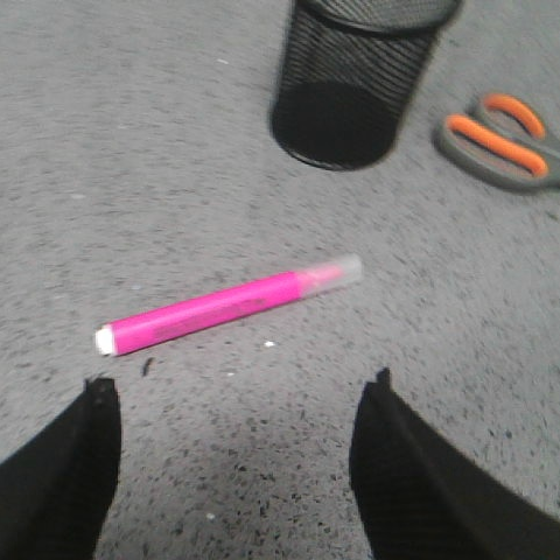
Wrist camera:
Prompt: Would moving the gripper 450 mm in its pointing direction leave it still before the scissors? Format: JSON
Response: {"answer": false}

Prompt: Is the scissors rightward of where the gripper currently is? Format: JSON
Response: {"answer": true}

